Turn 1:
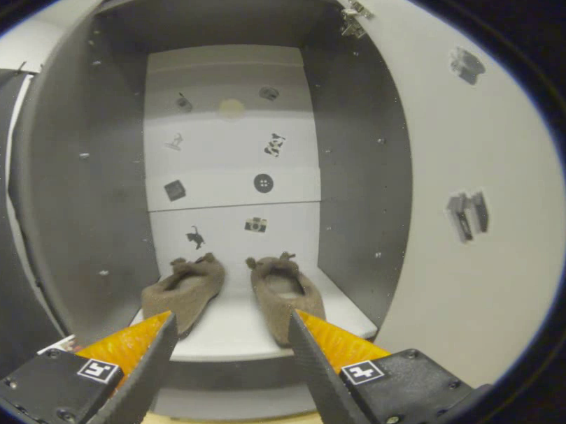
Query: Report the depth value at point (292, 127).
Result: It's about 44.8 centimetres away.
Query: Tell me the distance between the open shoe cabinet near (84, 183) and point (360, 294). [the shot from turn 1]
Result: The distance is about 41.1 centimetres.
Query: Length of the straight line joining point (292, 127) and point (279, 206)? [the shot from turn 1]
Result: roughly 19.7 centimetres
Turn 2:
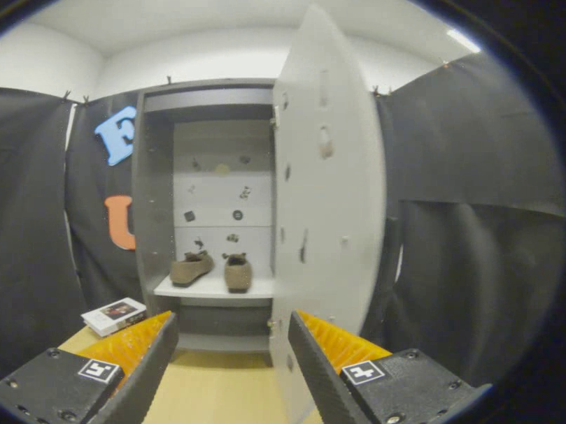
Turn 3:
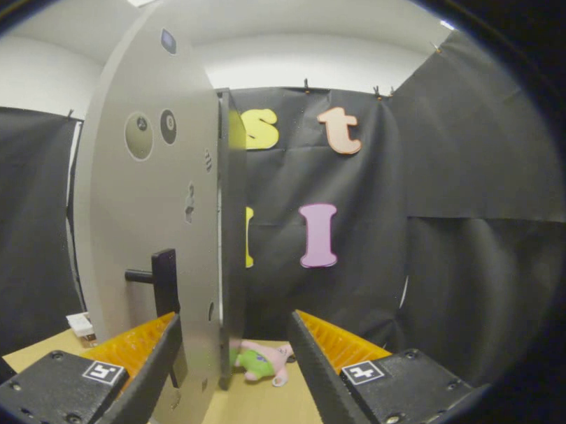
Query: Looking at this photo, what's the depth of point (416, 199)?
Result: Somewhere near 86.9 centimetres.
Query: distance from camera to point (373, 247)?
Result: Looks like 92.0 centimetres.
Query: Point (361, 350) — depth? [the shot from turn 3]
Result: 9.2 centimetres from the camera.
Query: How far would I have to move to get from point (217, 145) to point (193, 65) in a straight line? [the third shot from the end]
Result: The distance is about 25.0 centimetres.
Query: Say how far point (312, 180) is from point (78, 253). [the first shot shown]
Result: I'd say 43.1 centimetres.
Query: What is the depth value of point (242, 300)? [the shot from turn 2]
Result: 82.4 centimetres or so.
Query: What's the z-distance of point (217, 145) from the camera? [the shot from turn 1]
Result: It's roughly 41.4 centimetres from the lens.
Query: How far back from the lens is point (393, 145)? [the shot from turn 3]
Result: Approximately 95.1 centimetres.
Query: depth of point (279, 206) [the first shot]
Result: Close to 45.6 centimetres.
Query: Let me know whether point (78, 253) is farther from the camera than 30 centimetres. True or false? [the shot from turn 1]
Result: False
